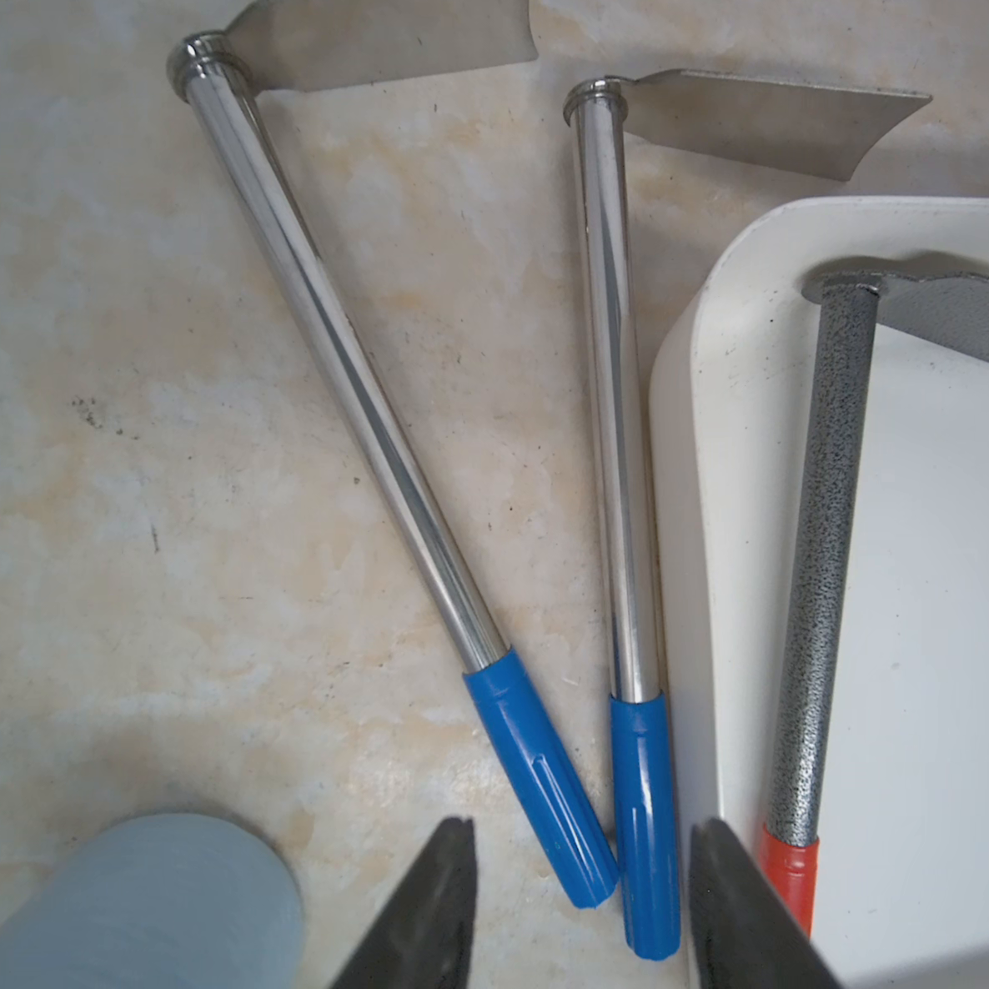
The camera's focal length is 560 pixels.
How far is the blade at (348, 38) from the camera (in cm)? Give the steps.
True size ≈ 11.3 cm
Opposite edges: (230, 40), (531, 36)
Apparent size = sqrt((531 - 230)^2 + (40 - 36)^2) = 301 px
Depth = focal length * true size / apparent size = 560 * 11.3 / 301 = 21.0 cm
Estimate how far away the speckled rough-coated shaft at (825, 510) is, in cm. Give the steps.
True size ≈ 22.1 cm
Opposite edges: (789, 844), (852, 274)
Apparent size = sqrt((852 - 789)^2 + (844 - 274)^2) = 573 px
Depth = focal length * true size / apparent size = 560 * 22.1 / 573 = 21.6 cm
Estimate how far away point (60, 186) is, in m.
0.218
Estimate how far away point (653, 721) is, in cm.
24.0
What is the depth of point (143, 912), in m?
0.183
